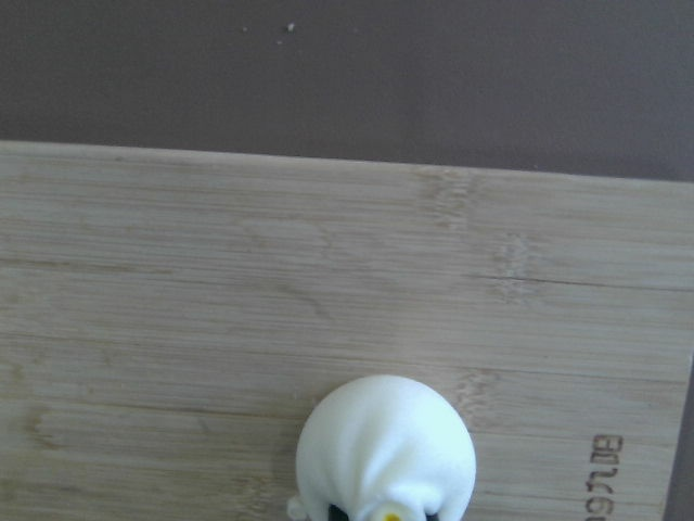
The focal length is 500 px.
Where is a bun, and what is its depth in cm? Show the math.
Location: (385, 445)
Endpoints: (297, 447), (474, 447)
Size in the image = 474 - 297 = 177 px
Real size: about 5.3 cm
Depth = focal length * real size / size in the image = 500 * 5.3 / 177 = 15.0 cm
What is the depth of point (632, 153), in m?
0.173
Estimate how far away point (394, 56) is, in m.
0.171
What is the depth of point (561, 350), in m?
0.164
